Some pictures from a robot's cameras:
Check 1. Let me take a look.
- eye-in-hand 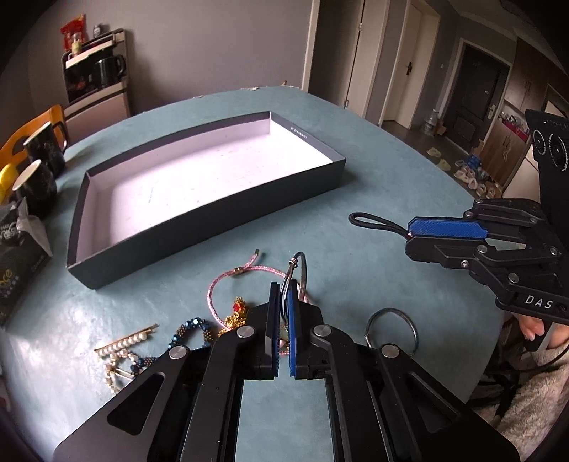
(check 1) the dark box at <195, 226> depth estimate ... 170 mm.
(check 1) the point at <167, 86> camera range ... 978 mm.
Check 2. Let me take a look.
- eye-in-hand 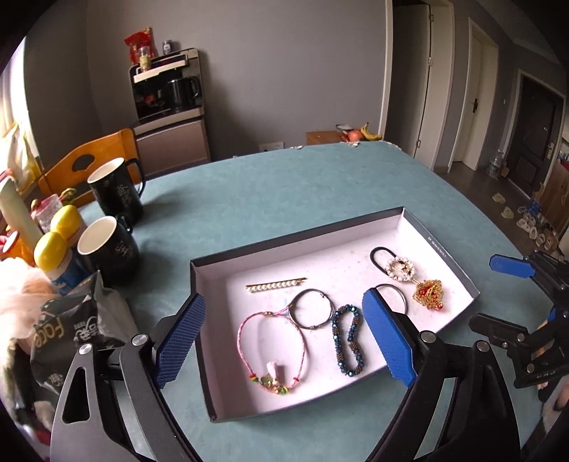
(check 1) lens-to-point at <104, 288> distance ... 144 mm.
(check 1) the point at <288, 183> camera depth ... 197 mm.
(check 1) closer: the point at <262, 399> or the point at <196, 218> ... The point at <262, 399>.
